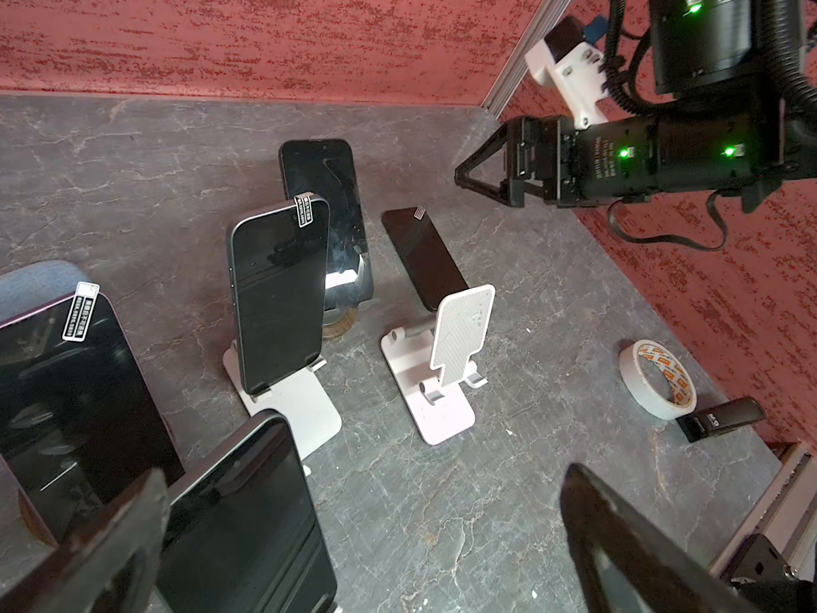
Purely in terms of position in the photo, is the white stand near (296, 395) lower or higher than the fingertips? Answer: In the photo, the white stand near (296, 395) appears higher than the fingertips.
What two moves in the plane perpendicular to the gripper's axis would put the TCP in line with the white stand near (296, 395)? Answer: You'd move 5.8 cm to the left and 17.2 cm down.
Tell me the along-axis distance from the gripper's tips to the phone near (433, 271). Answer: 38.6 cm along the approach axis.
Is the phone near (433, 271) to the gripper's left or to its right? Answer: I'd say right.
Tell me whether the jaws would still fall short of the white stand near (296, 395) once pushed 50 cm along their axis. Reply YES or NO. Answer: NO.
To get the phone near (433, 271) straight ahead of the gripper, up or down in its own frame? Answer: In the gripper's own frame, the vertical direction toward the phone near (433, 271) is down.
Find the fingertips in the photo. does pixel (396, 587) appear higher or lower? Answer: In the photo, pixel (396, 587) appears lower than the fingertips.
